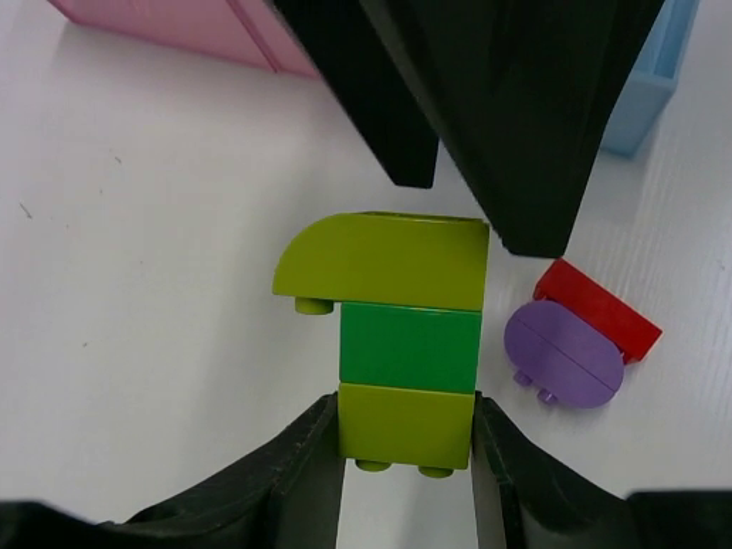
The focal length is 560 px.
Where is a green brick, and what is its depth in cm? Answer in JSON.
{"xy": [422, 348], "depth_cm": 12.4}
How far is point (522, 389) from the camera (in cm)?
30.2
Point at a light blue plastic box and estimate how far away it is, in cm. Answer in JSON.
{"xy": [649, 88], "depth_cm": 24.3}
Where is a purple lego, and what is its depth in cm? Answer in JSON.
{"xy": [558, 353], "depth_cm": 27.3}
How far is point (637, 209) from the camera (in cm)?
30.7
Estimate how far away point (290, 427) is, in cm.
11.9
